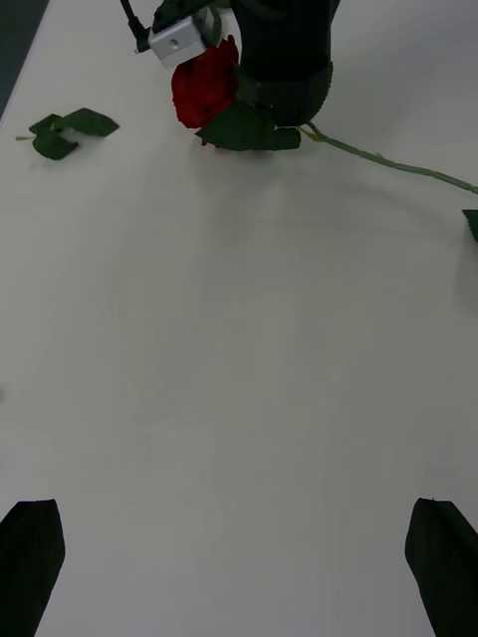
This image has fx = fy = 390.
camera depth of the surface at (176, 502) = 12.8 in.
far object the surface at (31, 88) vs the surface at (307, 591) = The surface at (31, 88).
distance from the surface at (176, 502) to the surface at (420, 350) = 9.3 in.
